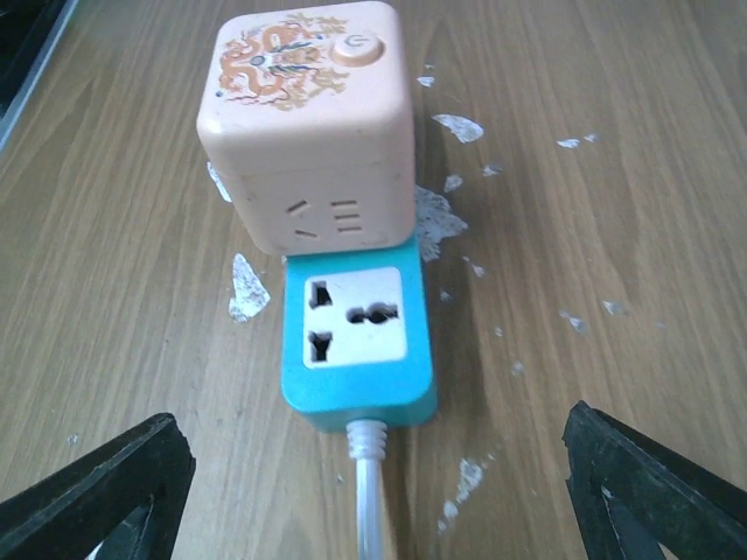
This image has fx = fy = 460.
What's the left-right and up-down distance between where the gripper is pointing and the beige plug located at (305, 121)? (Unit: m) Positive means left and down.
=> 0.018, -0.057
How far ahead of your fingertips is the beige plug located at (305, 121), counting only the way the gripper faces? (Unit: m)
=> 0.048
Compute the depth of the blue plug located at (356, 344) in camera coordinates. (Unit: m)
=> 0.148
How far do I shift left or right to line up with the blue plug located at (356, 344)? (Unit: m) Use signs: + is left.
=> 0.007
